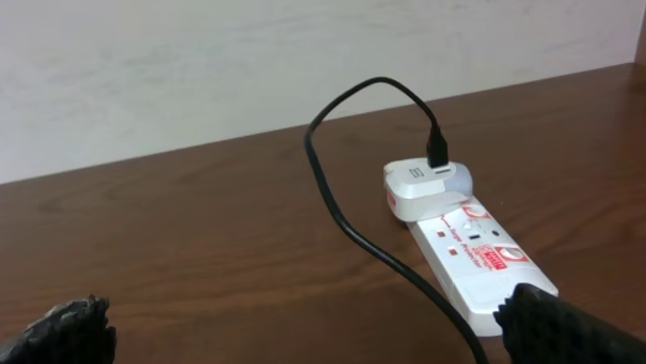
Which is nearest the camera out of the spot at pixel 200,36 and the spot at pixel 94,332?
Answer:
The spot at pixel 94,332
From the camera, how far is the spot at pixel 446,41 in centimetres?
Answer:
59.3 centimeters
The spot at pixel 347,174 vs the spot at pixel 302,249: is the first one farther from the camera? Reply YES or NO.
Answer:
YES
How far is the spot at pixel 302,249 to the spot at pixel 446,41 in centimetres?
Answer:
40.0 centimeters
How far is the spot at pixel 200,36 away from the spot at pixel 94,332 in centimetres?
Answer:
51.8 centimeters
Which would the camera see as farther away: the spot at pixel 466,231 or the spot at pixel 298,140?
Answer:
The spot at pixel 298,140
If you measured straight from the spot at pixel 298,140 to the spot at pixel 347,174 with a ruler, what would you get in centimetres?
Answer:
13.1 centimeters
